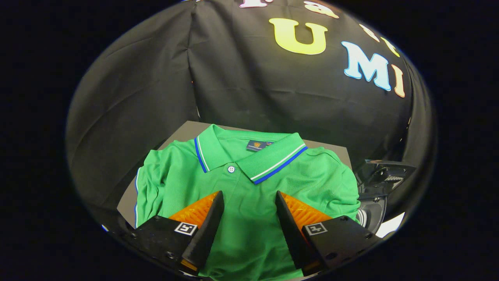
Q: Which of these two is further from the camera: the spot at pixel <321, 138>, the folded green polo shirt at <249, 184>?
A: spot at pixel <321, 138>
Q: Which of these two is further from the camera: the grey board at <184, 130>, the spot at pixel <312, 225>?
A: grey board at <184, 130>
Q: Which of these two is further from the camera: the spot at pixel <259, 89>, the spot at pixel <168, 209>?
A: spot at pixel <259, 89>
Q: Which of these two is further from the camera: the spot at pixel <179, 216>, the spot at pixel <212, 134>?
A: spot at pixel <212, 134>
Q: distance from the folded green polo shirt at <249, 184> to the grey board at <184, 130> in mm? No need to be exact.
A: 232
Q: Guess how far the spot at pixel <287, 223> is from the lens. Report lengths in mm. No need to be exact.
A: 85
